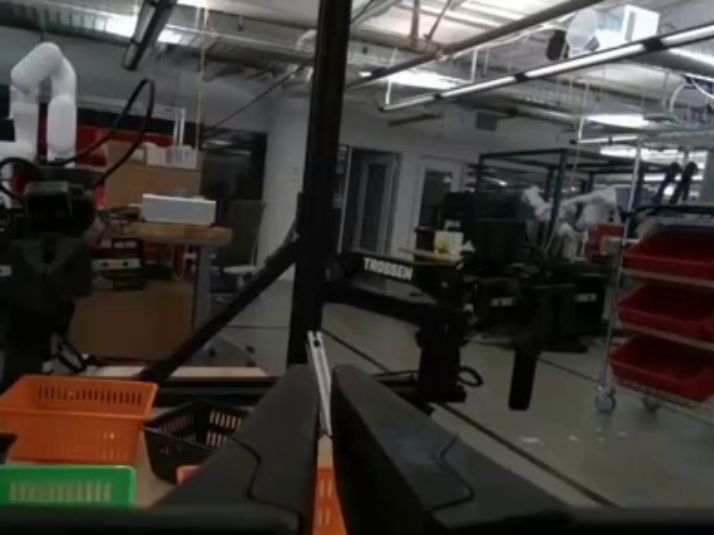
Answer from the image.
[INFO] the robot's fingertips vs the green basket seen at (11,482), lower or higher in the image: higher
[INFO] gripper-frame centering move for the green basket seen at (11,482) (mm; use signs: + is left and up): [218, -236]
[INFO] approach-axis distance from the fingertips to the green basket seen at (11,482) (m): 0.282
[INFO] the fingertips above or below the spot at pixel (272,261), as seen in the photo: below
